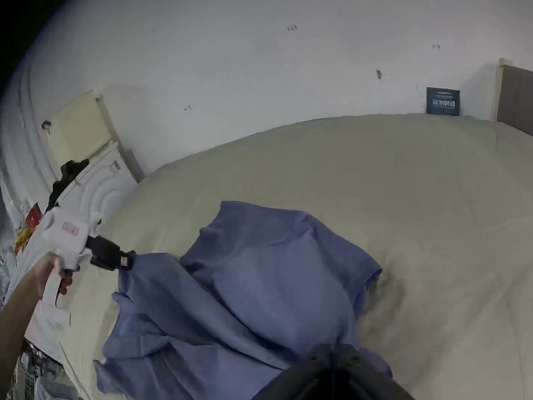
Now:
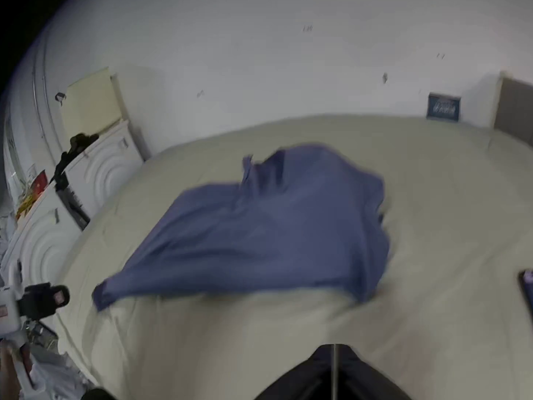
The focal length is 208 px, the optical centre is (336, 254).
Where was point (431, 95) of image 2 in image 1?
[429, 89]
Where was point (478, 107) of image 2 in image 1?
[479, 99]
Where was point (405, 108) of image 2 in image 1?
[403, 105]
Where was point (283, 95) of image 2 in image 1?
[272, 103]
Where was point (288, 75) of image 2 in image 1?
[276, 80]
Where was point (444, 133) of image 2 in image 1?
[446, 132]
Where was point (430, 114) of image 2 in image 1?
[429, 110]
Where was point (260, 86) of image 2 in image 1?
[248, 94]
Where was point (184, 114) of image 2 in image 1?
[173, 130]
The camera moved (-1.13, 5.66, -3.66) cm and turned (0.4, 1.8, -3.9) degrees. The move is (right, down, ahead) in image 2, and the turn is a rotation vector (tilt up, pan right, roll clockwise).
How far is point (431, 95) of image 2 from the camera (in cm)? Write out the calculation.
Match in image 1: (429, 89)
Lens distortion: too large to triangulate
Depth by eye ~ 76.0 cm
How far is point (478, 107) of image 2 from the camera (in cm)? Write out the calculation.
Match in image 1: (479, 99)
Lens distortion: too large to triangulate
Depth by eye ~ 73.9 cm
